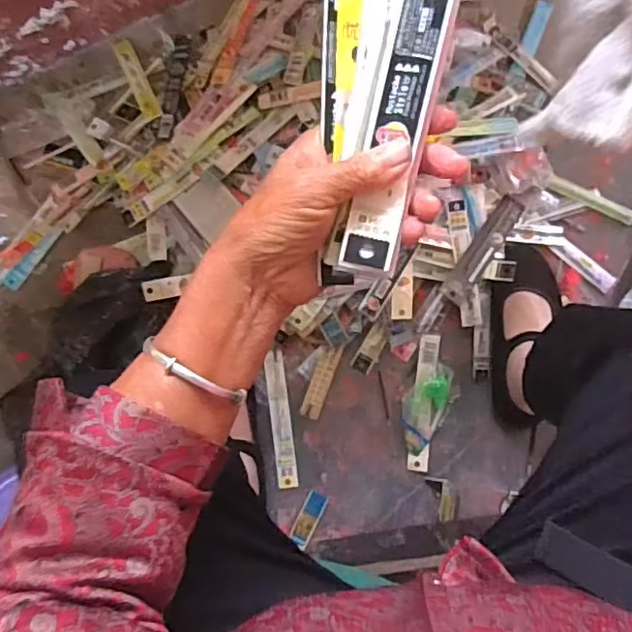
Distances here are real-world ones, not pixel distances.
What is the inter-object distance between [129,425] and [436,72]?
0.230 m

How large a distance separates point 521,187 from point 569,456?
469mm

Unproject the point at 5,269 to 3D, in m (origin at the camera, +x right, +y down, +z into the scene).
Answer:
(-0.437, -0.065, 0.834)

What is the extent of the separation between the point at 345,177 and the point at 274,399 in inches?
20.92

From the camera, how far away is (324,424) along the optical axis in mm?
781

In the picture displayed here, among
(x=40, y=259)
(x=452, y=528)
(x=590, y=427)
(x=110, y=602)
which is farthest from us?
(x=40, y=259)

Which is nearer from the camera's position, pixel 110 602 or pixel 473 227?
pixel 110 602

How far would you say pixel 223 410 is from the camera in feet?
1.039

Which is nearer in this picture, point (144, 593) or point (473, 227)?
point (144, 593)

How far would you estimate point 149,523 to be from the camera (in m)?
0.289

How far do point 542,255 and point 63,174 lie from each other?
68.8cm

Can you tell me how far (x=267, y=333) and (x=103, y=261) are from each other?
495 mm

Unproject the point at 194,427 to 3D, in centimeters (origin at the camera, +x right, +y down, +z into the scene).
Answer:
(-6.3, 5.7, 30.4)

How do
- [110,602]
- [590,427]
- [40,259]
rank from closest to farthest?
[110,602] < [590,427] < [40,259]

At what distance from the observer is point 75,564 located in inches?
10.80

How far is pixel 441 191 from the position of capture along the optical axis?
2.530 ft

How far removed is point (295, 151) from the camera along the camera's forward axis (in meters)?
0.304

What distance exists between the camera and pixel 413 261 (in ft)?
2.505

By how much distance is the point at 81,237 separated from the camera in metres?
0.825

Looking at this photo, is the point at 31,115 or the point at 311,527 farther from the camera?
the point at 31,115

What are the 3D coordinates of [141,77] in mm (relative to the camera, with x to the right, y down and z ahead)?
(-251, -343, 852)

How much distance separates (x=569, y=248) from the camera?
2.589ft

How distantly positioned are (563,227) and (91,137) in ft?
2.203
